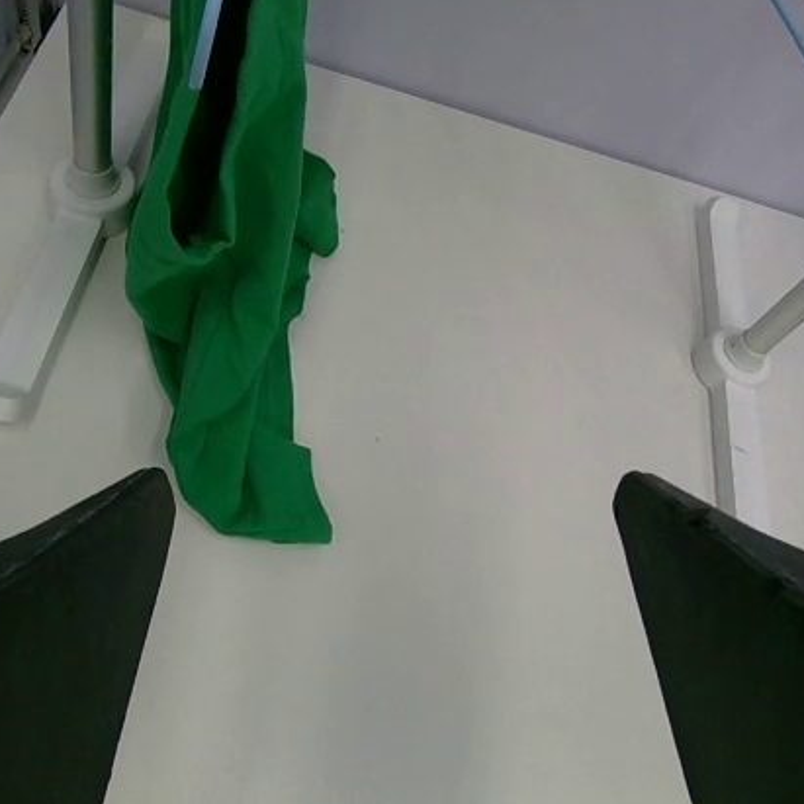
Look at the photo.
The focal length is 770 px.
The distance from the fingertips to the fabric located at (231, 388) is 30.5 cm.
